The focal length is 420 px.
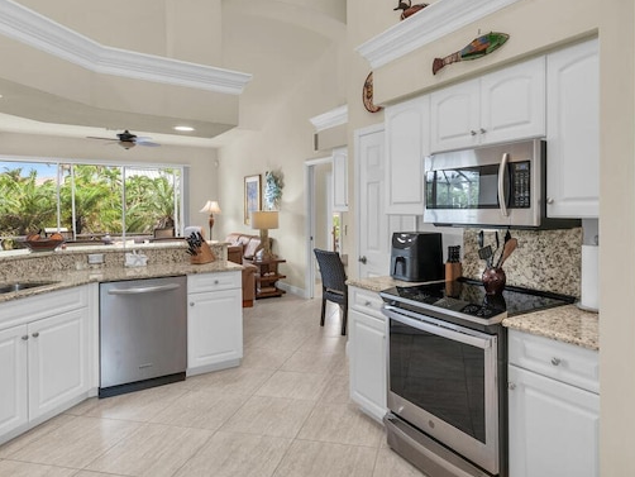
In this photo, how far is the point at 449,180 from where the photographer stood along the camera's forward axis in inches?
94.9

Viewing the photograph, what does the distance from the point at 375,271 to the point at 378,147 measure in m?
1.07

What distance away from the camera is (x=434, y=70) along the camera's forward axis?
8.27 ft

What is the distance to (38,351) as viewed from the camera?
2.91m

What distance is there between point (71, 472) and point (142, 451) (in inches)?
13.9

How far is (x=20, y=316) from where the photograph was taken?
2786mm

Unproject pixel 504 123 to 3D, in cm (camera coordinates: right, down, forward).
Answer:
(99, -61, 215)

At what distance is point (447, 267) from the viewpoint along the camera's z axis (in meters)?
2.73

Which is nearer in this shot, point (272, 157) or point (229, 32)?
point (229, 32)

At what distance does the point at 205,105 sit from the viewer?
12.9 ft

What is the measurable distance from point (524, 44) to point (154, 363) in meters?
3.40

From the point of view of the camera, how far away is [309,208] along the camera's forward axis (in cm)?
664

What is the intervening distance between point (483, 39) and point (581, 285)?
4.53 ft

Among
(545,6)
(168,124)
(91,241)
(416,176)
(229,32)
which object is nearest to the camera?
(545,6)

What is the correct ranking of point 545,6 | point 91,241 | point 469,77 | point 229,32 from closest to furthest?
point 545,6 → point 469,77 → point 229,32 → point 91,241

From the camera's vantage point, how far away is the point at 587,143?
1.79 metres

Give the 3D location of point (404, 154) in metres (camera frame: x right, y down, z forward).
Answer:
(0.61, -0.59, 2.88)

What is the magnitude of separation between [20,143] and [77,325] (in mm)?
6939

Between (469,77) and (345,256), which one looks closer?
(469,77)

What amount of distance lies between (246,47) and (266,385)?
4578 mm

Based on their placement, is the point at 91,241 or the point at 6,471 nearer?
the point at 6,471

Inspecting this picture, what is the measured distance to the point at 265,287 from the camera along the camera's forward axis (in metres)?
6.89

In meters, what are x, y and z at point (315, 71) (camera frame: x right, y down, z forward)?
(-0.02, -2.51, 6.21)
